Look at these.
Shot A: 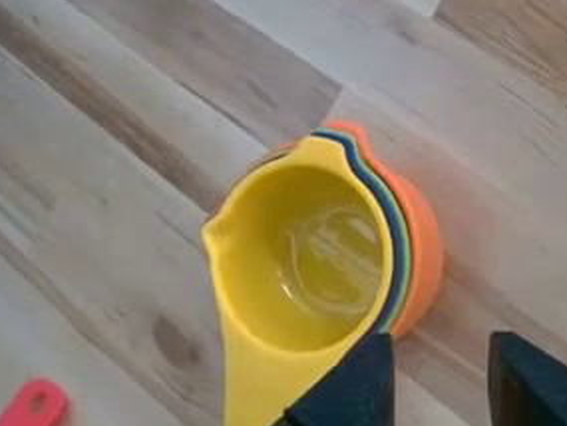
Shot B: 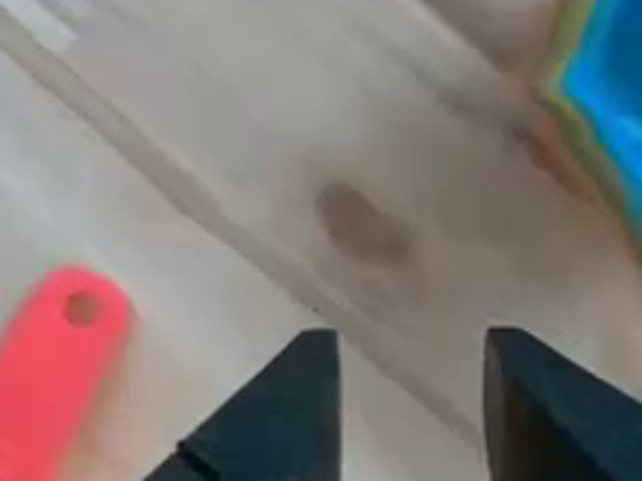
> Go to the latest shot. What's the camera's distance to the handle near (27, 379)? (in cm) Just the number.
29.9
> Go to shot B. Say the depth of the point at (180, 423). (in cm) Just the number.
31.6
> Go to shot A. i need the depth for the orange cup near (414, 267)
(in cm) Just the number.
22.4
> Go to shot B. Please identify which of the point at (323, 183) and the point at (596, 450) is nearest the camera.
point at (596, 450)
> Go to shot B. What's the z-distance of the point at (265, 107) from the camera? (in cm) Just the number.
30.1
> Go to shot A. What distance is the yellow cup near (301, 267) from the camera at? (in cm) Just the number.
27.6
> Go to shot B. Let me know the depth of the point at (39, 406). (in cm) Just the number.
29.7
